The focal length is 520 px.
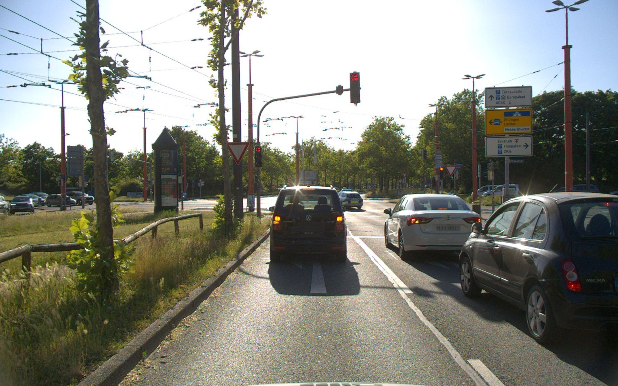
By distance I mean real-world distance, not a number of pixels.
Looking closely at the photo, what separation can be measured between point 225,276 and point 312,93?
42.2 ft

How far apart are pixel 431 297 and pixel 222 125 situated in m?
9.57

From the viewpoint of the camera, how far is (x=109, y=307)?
6.06 meters

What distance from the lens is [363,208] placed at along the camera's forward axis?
43681 millimetres

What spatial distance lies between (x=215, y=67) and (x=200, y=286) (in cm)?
912

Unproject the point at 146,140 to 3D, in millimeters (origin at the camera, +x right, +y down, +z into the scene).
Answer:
(-24213, -6786, 74937)

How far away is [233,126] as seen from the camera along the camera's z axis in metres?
15.6

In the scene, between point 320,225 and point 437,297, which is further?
point 320,225

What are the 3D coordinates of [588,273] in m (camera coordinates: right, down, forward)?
(2.64, 0.77, 5.00)

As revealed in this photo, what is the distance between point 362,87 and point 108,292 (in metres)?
15.3

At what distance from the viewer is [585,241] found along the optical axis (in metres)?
5.17

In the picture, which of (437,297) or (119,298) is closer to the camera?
(119,298)

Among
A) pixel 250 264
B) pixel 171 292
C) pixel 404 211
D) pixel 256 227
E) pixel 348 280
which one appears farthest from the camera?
pixel 256 227

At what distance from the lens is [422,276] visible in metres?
9.44

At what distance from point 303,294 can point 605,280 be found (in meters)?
4.10

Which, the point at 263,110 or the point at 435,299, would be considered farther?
the point at 263,110

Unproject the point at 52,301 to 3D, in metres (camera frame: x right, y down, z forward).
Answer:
(-2.78, 1.13, 5.52)

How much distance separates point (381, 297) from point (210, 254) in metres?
4.26

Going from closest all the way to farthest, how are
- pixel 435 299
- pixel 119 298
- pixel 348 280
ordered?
1. pixel 119 298
2. pixel 435 299
3. pixel 348 280

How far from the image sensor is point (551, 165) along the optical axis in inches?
2734

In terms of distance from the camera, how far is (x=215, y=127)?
15545mm

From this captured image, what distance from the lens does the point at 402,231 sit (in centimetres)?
1239

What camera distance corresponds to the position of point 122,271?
6.77m
